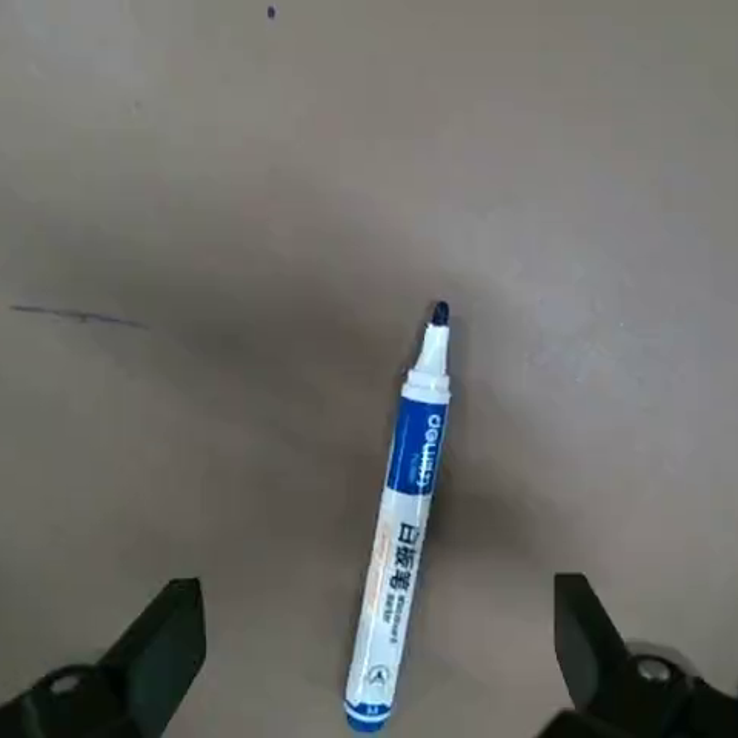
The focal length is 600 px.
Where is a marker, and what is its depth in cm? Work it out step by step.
Location: (402, 560)
Endpoints: (378, 512), (428, 521)
Size in pixels = √((428 − 378)² + (521 − 512)²) = 51 px
Real size ≈ 1.6 cm
Depth = focal length × real size ÷ size in pixels = 600 × 1.6 ÷ 51 = 18.8 cm
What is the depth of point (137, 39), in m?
0.183
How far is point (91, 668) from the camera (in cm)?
10.4
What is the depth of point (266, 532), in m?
0.195
